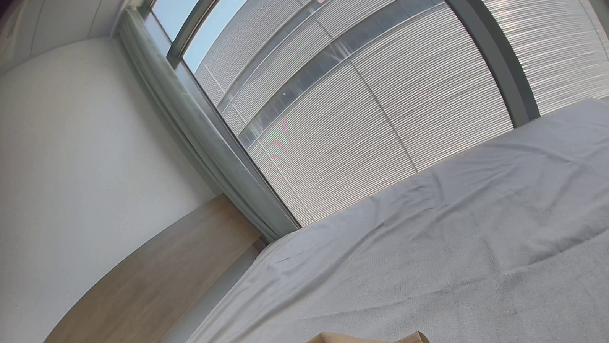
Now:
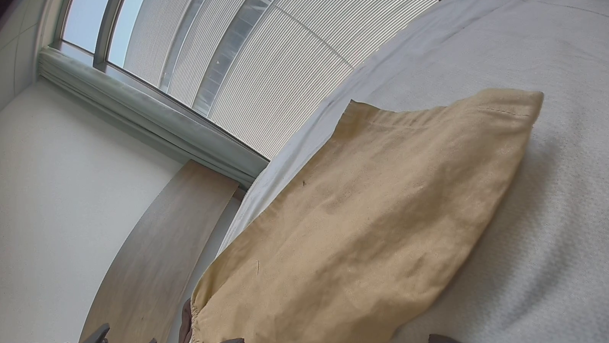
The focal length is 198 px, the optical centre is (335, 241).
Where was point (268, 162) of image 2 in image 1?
[294, 227]
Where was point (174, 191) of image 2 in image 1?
[195, 221]
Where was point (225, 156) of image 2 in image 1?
[256, 205]
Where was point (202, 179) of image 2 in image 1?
[227, 218]
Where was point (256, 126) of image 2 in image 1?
[296, 187]
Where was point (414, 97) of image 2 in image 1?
out of view
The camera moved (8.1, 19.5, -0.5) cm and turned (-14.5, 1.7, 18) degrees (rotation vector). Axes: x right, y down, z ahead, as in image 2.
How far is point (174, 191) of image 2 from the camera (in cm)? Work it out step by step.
In image 1: (195, 221)
Lens distortion: too large to triangulate
Depth by eye ≈ 94.4 cm
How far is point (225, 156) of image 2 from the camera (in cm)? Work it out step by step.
In image 1: (256, 205)
Lens distortion: too large to triangulate
Depth by eye ≈ 107.9 cm
